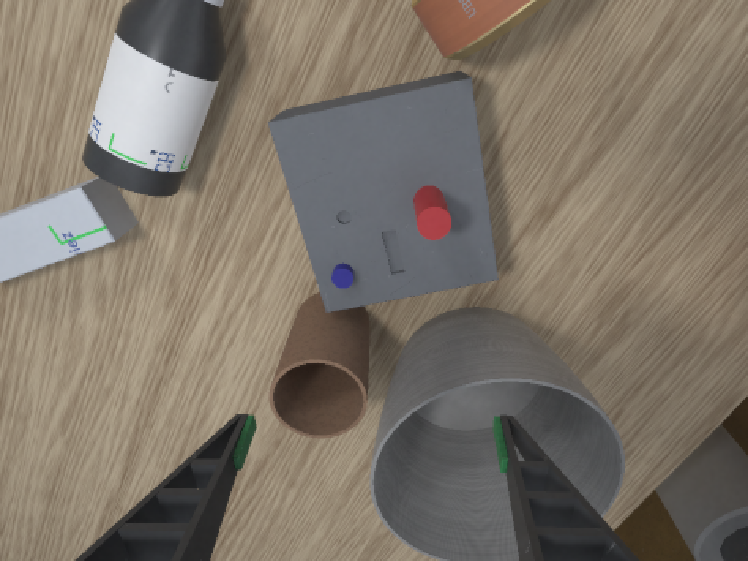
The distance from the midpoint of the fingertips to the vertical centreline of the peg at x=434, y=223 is 2.5 cm.
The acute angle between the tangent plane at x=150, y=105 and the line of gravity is 76°.
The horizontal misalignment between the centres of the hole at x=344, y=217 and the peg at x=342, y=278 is 3.3 cm.
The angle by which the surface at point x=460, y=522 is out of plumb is 7°.
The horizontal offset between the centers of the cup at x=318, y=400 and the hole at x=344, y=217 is 9.3 cm.
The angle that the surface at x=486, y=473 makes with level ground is 80°.
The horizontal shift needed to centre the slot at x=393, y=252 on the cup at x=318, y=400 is 8.2 cm.
